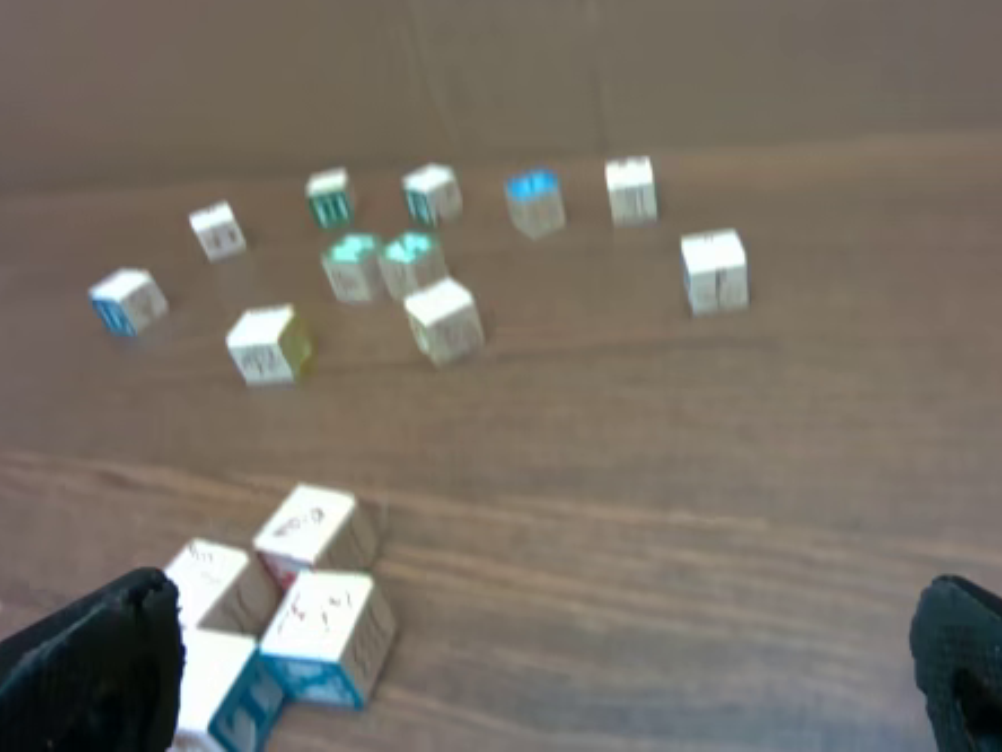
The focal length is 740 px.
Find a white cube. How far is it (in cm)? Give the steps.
Position in the image: (714, 256)
Edges: (712, 231), (718, 310)
Size in pixels = √((718 - 712)² + (310 - 231)²) = 79 px
Real size ≈ 4.4 cm
Depth = focal length × real size / size in pixels = 740 × 4.4 / 79 = 41.2 cm
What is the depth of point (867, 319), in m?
0.367
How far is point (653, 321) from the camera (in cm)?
40.0
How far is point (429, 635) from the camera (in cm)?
26.5
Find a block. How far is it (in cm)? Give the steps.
Position in the image: (127, 299)
Edges: (102, 318), (155, 283)
Size in pixels = √((155 - 102)² + (318 - 283)²) = 64 px
Real size ≈ 4.0 cm
Depth = focal length × real size / size in pixels = 740 × 4.0 / 64 = 46.2 cm
